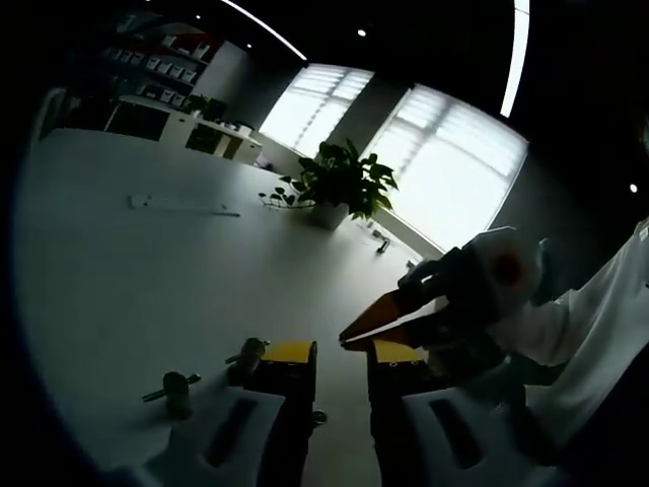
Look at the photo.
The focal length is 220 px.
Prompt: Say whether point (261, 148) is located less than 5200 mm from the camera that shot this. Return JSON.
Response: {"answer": true}

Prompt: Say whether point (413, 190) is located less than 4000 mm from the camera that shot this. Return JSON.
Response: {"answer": true}

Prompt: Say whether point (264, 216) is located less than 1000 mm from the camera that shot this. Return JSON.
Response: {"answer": true}

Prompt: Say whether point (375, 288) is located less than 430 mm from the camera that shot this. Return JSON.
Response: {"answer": false}

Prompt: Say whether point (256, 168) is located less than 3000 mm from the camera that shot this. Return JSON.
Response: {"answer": true}

